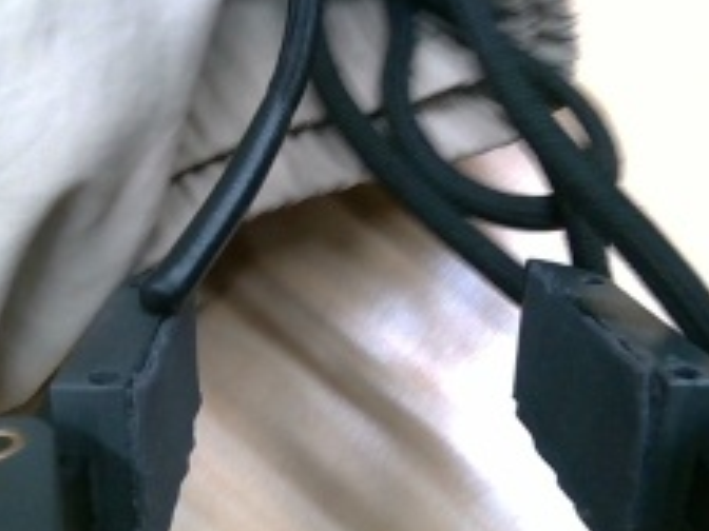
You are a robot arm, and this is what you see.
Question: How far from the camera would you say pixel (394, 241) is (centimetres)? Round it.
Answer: 15 cm

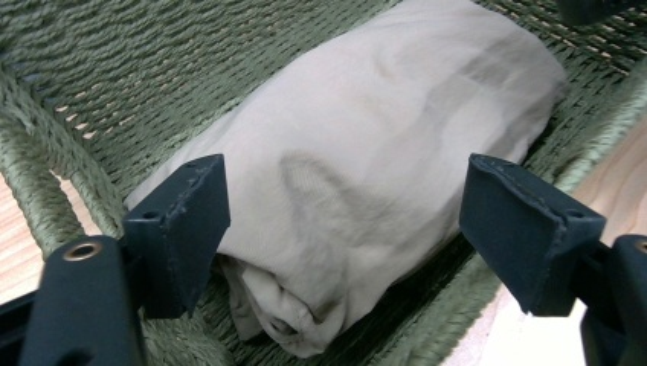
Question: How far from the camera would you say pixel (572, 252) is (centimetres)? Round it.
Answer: 7 cm

